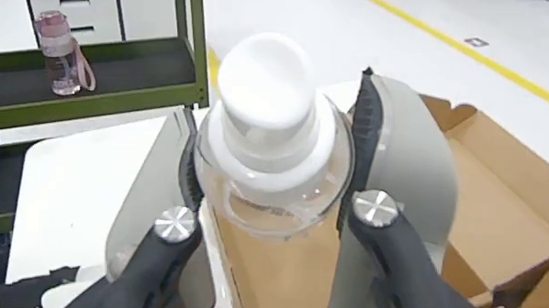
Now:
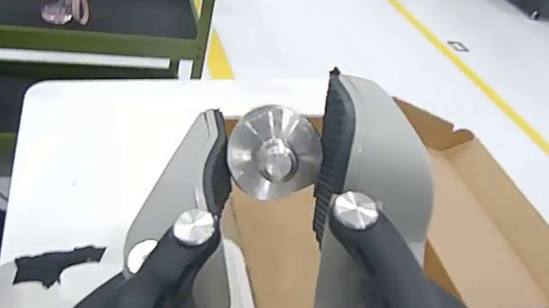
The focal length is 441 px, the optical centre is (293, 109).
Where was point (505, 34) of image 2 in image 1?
[523, 20]
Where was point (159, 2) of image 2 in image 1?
[160, 56]
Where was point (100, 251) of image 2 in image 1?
[74, 271]
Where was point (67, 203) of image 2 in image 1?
[66, 244]
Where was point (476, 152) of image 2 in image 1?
[480, 125]
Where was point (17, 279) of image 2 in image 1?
out of view
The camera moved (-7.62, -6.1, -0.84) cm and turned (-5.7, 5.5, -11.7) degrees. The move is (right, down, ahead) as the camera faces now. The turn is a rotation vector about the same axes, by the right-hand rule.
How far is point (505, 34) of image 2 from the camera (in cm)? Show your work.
Match in image 1: (523, 20)
Lens distortion: too large to triangulate
Depth by eye ≈ 278.5 cm
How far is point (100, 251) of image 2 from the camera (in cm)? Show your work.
Match in image 1: (74, 271)
Lens distortion: small
Without the rotation = (74, 271) rotated by (5.7, -5.5, 11.7) degrees = (0, 178)
Shift in x = 0 − 100 = -100 px
Pixels from centre = 0 − 293 = -293 px
Depth = (focal length × move right − pixels from centre × move ahead) ÷ shift = (441 × (-7.62) − (-293) × (-0.84)) ÷ (-100) = (-3360.42 − 246.12) ÷ (-100) = -3606.54 ÷ (-100) = 36.1 cm
